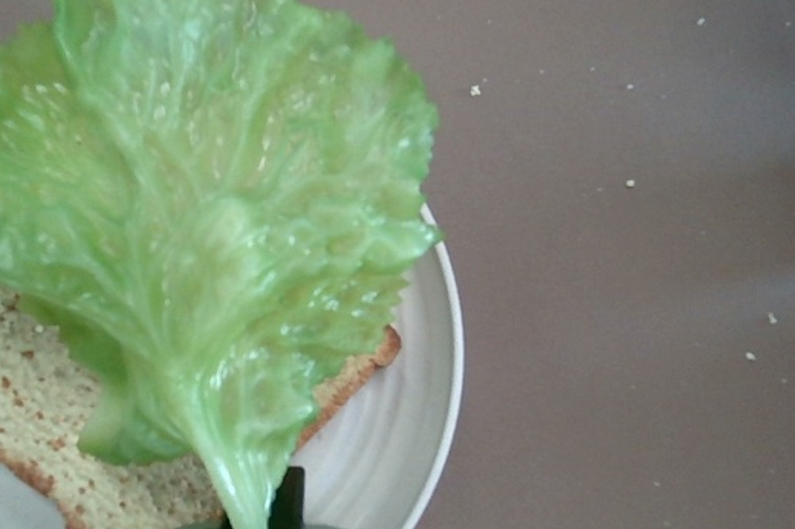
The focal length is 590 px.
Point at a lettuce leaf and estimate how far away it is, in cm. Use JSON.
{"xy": [171, 211], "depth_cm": 11.3}
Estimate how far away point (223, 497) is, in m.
0.12
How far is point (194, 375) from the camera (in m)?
0.12
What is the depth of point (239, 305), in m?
0.12
